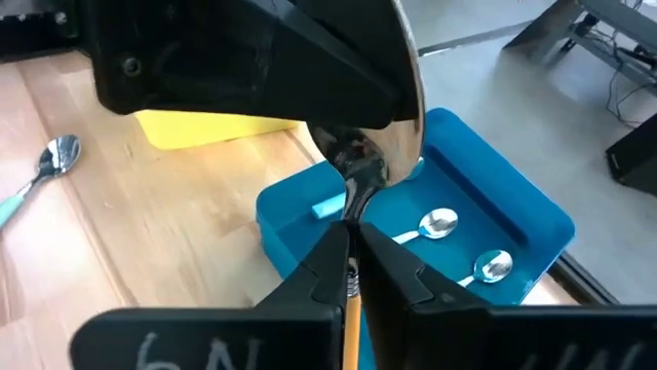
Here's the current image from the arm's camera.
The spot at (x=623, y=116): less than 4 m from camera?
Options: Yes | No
Yes
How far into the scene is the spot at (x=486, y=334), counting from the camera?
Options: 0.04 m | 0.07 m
0.04 m
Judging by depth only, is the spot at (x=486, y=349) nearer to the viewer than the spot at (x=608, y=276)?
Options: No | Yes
Yes
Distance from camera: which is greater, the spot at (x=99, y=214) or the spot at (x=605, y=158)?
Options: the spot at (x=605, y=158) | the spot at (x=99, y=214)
the spot at (x=605, y=158)
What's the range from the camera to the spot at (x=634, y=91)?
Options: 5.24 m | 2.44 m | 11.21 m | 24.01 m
2.44 m
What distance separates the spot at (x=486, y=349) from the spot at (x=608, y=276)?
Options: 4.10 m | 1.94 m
1.94 m
